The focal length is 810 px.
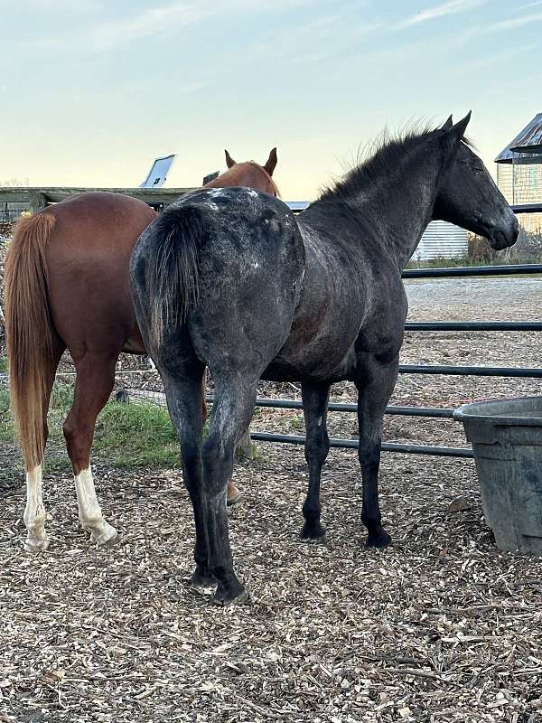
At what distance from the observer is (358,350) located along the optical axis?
390cm

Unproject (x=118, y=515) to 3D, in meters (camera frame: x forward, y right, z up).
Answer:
(4.48, -0.84, -0.85)

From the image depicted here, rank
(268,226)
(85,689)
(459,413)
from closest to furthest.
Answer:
(85,689), (268,226), (459,413)

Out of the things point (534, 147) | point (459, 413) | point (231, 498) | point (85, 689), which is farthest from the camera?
point (534, 147)

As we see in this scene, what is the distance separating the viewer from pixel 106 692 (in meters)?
2.64

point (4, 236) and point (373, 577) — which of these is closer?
point (373, 577)

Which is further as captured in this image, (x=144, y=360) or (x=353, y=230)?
(x=144, y=360)

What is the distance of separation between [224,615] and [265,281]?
131cm

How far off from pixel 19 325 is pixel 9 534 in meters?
1.14

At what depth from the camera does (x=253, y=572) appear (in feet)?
12.0

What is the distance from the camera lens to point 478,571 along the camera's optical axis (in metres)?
3.54

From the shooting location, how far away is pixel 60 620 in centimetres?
319

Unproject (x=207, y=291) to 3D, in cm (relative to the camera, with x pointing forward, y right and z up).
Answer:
(299, -23, 26)

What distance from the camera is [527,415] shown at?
13.7 ft

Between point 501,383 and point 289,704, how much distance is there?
20.0 ft

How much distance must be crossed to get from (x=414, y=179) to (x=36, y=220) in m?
1.93

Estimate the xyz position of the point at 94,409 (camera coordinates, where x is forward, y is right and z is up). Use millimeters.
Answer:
(3920, -850, -232)

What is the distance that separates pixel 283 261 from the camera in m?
3.16

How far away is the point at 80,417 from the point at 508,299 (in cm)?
1148

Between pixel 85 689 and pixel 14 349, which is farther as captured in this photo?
pixel 14 349

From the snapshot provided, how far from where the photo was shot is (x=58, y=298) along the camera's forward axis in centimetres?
388

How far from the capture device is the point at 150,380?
7.97 m

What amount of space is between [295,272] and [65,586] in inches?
66.3
